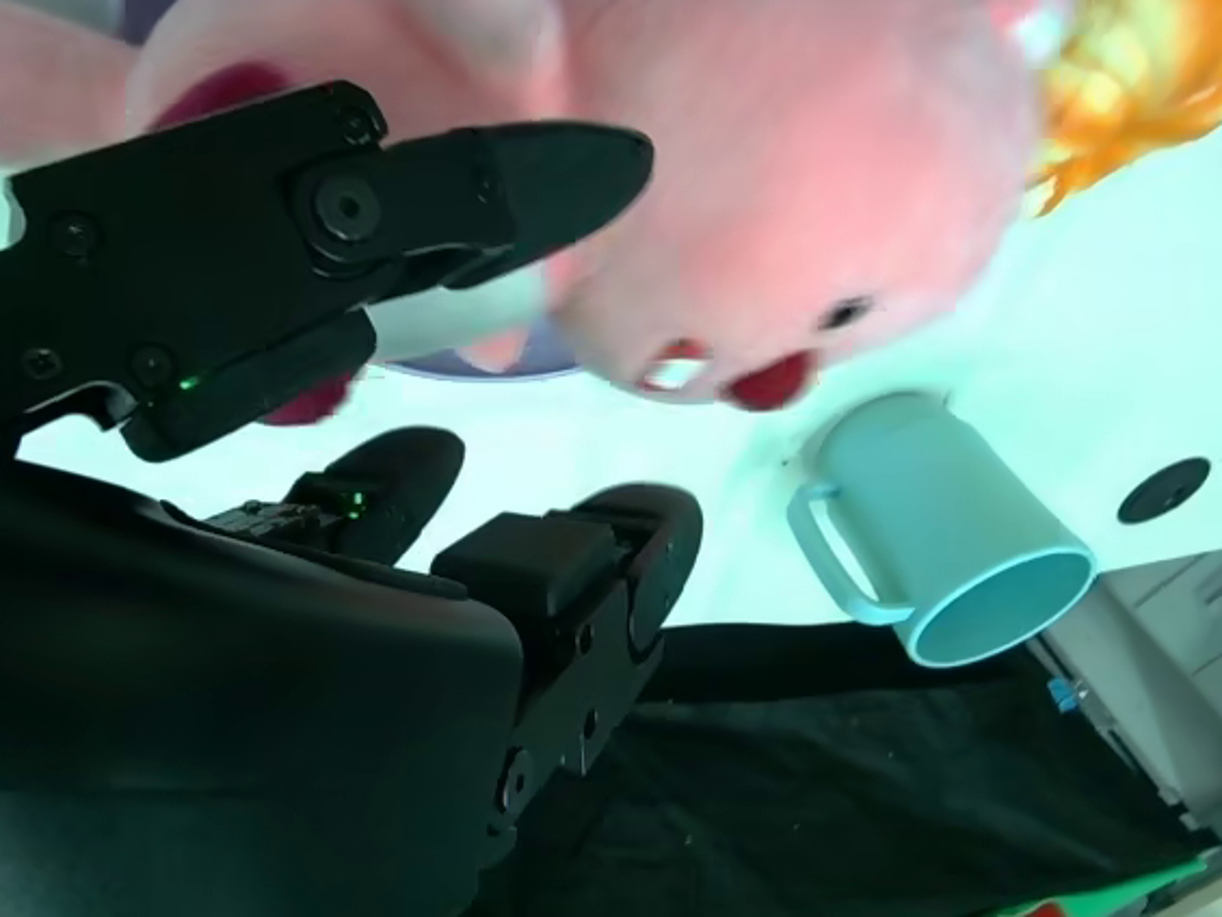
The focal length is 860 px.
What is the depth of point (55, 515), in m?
0.061
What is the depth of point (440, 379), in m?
0.298
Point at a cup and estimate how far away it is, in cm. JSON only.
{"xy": [970, 565], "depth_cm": 30.5}
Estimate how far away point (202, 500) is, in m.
0.309
